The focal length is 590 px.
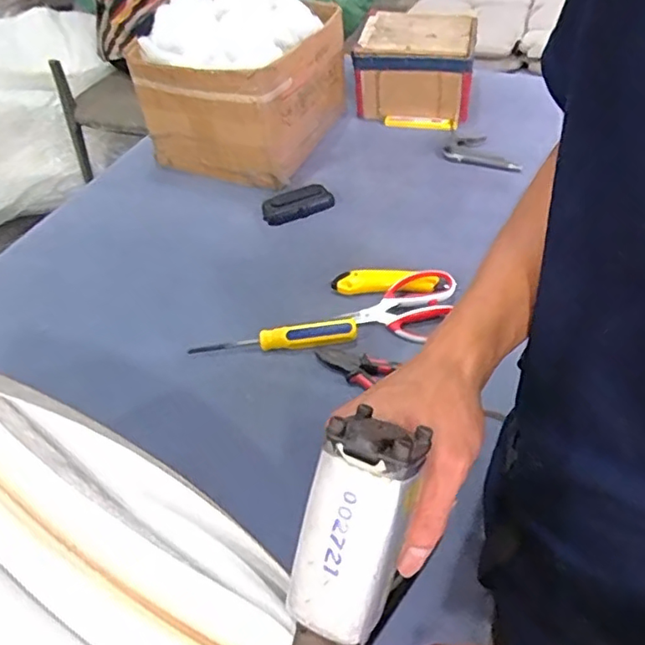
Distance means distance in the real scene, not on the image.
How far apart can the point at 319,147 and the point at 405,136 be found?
0.16 m

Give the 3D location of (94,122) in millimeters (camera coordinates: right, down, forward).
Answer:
(-775, -687, 2040)

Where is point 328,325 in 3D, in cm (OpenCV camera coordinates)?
(0.8, 0.2, 69.9)

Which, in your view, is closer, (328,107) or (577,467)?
(577,467)

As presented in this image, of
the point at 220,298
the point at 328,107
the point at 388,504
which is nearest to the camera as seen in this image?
the point at 388,504

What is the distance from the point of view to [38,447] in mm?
388

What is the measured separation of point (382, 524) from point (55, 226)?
2.817 feet

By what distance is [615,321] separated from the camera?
27.4 cm

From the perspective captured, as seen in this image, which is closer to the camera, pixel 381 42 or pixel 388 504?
pixel 388 504

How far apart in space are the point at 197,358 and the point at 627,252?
54.1 centimetres

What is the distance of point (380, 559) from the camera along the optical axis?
25.2 centimetres

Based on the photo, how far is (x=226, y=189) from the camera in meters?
0.97

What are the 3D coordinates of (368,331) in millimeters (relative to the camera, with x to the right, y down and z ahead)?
(56, 10, 703)

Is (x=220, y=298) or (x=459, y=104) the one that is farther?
(x=459, y=104)

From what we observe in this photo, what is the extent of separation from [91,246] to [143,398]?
12.14 inches

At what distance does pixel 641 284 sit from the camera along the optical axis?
246 millimetres

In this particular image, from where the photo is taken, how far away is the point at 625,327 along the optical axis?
266 millimetres

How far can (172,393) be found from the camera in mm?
691

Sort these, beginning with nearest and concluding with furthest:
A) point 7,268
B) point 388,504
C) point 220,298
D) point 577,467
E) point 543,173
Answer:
point 388,504 < point 577,467 < point 543,173 < point 220,298 < point 7,268

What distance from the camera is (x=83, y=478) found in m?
0.38

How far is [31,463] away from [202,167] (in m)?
0.70

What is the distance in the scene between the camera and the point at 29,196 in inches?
87.81

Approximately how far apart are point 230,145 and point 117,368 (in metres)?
0.40
